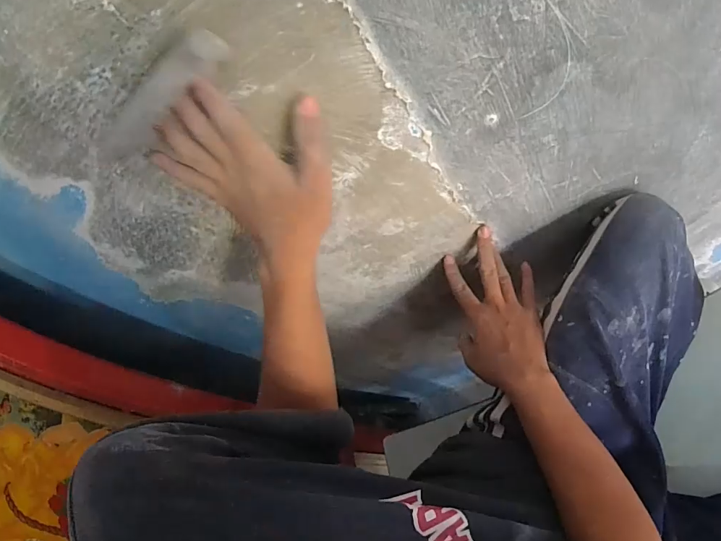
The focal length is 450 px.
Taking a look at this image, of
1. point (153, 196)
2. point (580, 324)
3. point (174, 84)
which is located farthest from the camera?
point (580, 324)

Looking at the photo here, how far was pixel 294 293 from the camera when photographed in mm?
365

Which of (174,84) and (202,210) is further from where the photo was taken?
(202,210)

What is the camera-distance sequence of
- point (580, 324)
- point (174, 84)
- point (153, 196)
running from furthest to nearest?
point (580, 324) → point (153, 196) → point (174, 84)

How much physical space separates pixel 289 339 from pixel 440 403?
0.771m

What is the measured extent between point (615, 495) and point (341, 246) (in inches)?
14.50

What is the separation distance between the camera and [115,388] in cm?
45.0

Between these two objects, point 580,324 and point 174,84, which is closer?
point 174,84

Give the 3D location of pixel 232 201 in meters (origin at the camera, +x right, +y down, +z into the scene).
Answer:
(-0.106, -0.054, 0.351)

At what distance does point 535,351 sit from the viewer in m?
0.424

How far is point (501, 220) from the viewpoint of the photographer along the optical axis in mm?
480

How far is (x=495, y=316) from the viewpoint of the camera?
0.457 m

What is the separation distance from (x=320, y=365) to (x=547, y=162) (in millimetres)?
293

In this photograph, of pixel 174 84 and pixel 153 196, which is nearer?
pixel 174 84

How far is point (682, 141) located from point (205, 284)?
1.886 feet

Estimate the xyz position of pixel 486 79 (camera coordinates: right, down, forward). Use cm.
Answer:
(9.4, -15.0, 31.4)

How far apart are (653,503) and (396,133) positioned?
439 mm

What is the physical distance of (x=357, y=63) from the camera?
29.1 cm

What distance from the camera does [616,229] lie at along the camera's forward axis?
1.367 feet

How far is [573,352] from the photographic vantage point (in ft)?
1.340

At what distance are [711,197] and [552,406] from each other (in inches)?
17.26

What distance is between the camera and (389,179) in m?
0.401

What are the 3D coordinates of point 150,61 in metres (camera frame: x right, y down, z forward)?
(-0.151, -0.138, 0.258)
